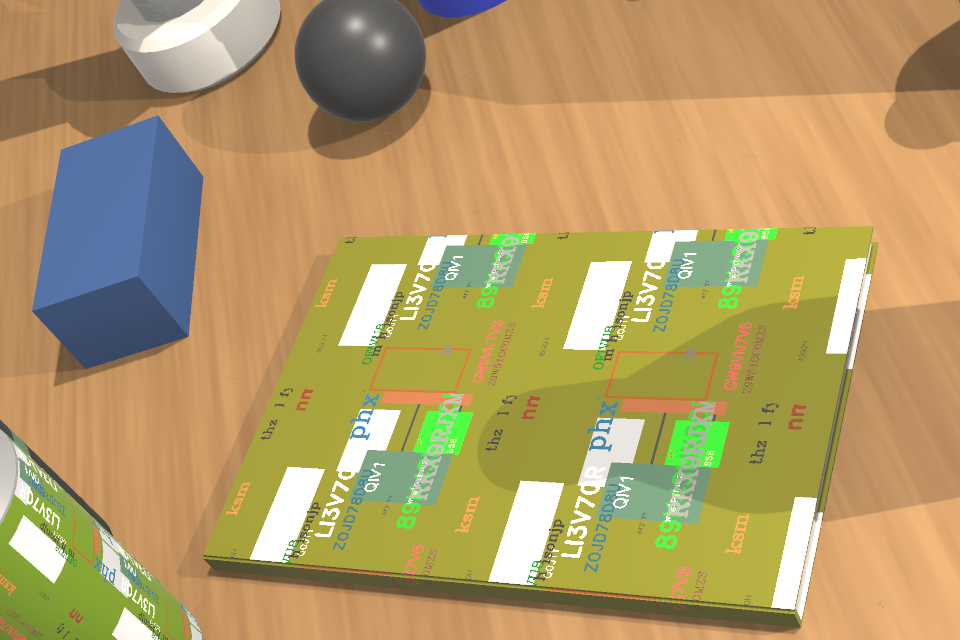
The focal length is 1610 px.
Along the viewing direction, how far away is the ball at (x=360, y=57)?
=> 26.3 inches.
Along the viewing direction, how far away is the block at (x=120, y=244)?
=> 25.9 inches.
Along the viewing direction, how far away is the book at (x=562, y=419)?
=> 21.8 inches.
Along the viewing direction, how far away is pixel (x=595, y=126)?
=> 25.8 inches.
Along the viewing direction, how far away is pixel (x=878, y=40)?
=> 24.6 inches.
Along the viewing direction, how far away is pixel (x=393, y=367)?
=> 23.6 inches.
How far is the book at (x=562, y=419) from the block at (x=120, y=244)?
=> 8.4 inches.
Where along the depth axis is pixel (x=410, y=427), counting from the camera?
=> 22.8 inches.
